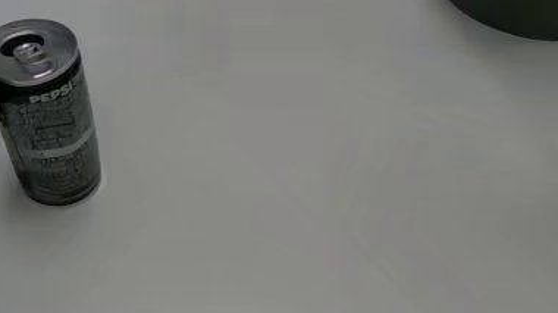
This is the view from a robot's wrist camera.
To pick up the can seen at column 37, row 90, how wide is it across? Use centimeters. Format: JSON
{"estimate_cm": 4.9}
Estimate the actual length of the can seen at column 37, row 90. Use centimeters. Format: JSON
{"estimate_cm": 10.7}
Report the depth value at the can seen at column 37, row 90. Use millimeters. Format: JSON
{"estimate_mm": 282}
